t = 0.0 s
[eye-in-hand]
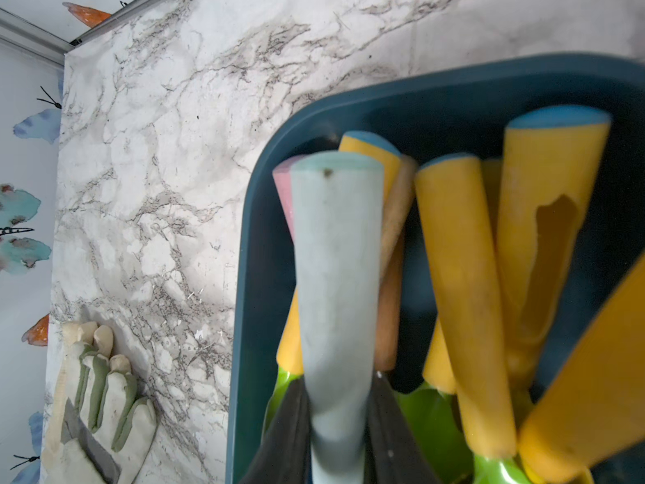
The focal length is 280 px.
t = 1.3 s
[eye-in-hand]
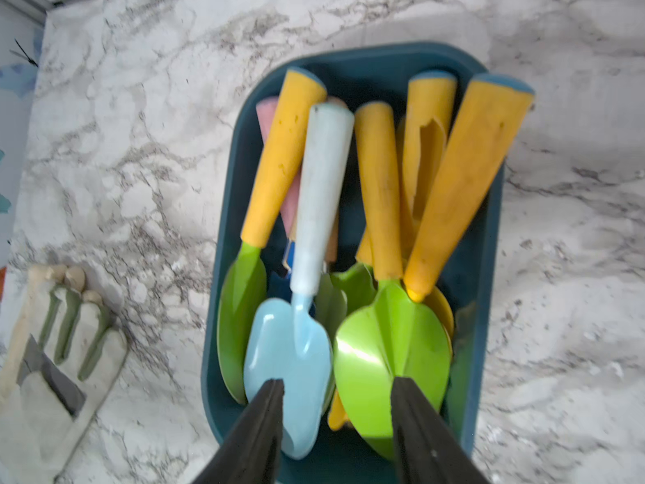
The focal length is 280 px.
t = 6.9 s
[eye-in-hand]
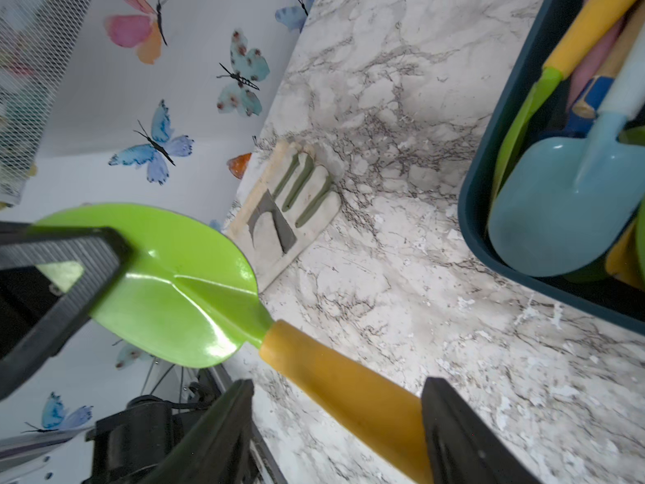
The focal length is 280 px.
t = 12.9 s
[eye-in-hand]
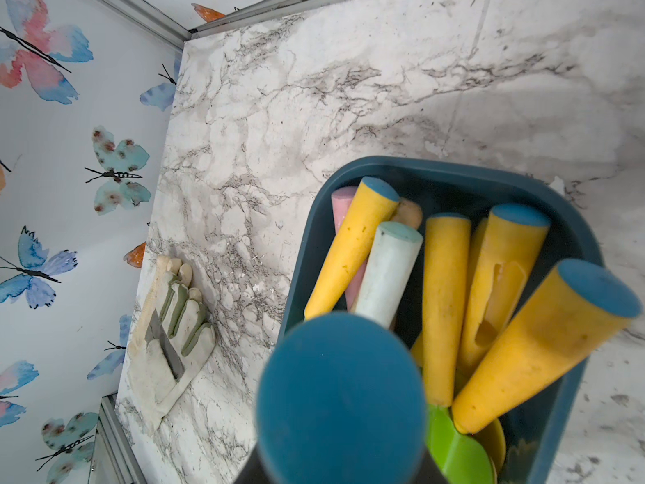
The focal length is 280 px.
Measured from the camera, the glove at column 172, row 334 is 42 centimeters away.
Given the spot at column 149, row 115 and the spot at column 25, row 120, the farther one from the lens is the spot at column 149, row 115.
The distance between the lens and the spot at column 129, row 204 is 57 centimeters.
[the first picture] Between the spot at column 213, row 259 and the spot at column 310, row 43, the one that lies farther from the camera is the spot at column 213, row 259.
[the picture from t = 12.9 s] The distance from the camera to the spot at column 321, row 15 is 30 centimeters.
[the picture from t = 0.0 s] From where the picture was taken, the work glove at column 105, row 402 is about 30 centimeters away.
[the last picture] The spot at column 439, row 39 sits 22 centimeters from the camera.
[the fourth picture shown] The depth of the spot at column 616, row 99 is 15 centimeters.
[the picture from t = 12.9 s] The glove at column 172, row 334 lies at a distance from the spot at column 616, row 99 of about 52 centimeters.
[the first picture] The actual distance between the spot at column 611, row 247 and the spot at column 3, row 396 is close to 73 centimeters.
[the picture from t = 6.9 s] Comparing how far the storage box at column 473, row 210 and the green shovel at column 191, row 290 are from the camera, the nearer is the green shovel.
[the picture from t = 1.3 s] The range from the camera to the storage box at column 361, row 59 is 16 centimeters.
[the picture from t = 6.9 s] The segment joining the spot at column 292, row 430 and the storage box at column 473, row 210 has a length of 31 centimeters.
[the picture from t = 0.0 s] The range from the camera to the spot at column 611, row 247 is 11 centimeters.
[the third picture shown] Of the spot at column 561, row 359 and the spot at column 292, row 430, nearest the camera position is the spot at column 561, row 359.
